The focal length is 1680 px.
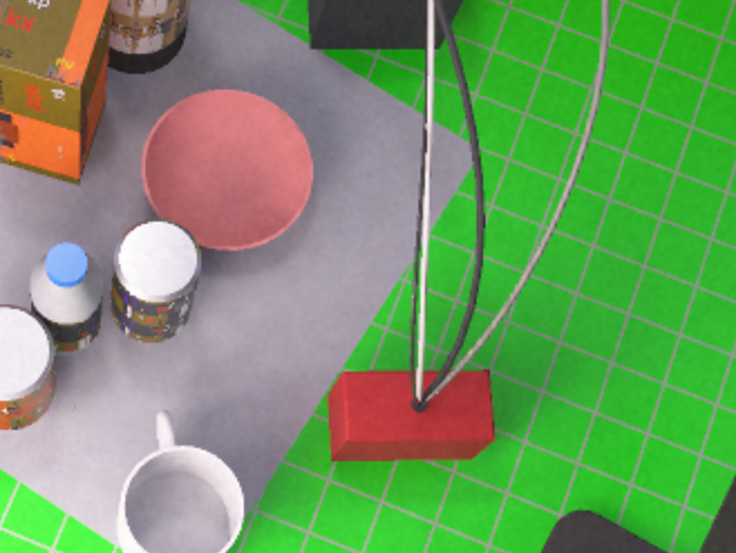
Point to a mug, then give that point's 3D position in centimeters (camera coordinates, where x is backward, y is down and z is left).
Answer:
[177, 511], at (-131.1, 18.5, 14.9)

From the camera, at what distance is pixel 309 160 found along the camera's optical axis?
1.38m

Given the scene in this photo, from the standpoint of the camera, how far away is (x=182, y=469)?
1.31m

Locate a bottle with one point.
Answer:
[68, 298]

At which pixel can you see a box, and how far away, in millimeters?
(50, 77), 1198 millimeters

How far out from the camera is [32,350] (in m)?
1.22

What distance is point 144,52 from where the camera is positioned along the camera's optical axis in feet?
4.54

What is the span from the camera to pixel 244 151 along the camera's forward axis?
1413mm

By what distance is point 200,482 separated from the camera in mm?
1321

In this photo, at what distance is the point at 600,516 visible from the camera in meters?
1.36

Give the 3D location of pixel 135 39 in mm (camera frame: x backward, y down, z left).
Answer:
(-1358, -193, 188)

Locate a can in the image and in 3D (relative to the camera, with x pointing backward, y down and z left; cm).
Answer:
(5, 366), at (-121.5, 6.6, 26.6)

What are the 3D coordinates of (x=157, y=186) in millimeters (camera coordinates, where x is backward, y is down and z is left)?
(-1374, -74, 172)

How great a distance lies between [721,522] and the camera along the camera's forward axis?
1.24 metres
